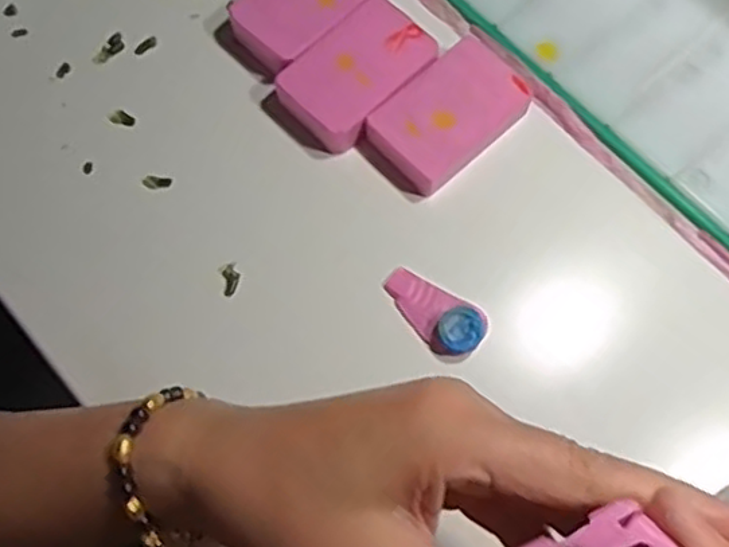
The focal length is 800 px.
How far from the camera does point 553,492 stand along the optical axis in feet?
0.706

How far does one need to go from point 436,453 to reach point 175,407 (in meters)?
0.097

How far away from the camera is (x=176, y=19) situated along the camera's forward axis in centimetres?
41.2

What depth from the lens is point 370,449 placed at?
21.9 centimetres

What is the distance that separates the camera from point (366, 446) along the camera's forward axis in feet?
0.720

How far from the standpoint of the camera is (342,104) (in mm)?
371

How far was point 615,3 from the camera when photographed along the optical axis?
0.396 metres

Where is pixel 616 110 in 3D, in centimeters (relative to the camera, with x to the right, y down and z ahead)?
(12.1, -7.8, 38.1)

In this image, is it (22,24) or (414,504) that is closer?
(414,504)

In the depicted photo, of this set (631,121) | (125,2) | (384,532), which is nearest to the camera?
(384,532)

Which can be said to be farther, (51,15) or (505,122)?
(51,15)

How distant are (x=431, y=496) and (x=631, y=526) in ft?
0.177

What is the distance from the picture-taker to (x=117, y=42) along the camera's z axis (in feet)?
1.336

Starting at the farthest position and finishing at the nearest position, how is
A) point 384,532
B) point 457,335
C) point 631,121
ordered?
point 631,121, point 457,335, point 384,532

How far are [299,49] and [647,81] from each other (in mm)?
168

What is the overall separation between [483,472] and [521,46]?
9.77 inches

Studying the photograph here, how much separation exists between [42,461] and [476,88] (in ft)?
0.797

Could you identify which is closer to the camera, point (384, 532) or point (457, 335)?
point (384, 532)

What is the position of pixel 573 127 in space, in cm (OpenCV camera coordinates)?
(10.1, -7.1, 38.5)

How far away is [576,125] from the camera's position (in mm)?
385

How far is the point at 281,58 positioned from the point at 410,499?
0.234 metres

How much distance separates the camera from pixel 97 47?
407 millimetres

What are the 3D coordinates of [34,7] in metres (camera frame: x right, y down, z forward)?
(-0.174, -0.141, 0.421)
